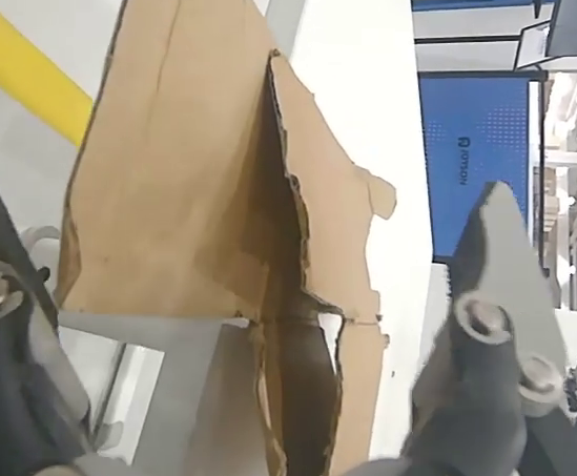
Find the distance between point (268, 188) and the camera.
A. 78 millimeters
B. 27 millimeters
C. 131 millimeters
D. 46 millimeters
C. 131 millimeters
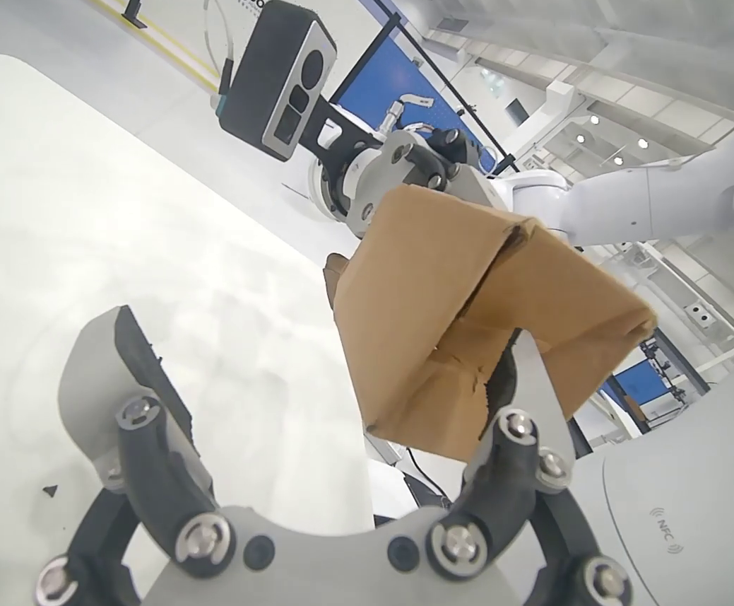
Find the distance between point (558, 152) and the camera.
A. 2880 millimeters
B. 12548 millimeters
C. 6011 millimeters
C. 6011 millimeters
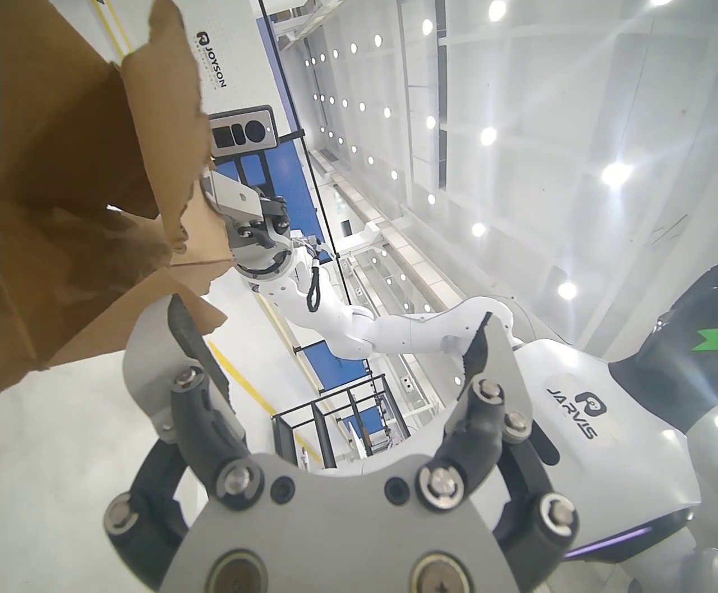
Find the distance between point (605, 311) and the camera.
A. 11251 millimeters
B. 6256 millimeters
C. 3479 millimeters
C. 3479 millimeters
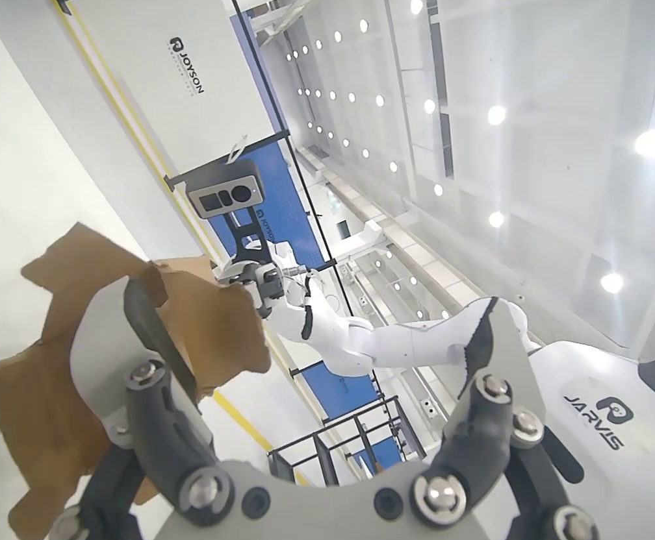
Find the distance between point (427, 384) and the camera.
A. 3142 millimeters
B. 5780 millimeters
B. 5780 millimeters
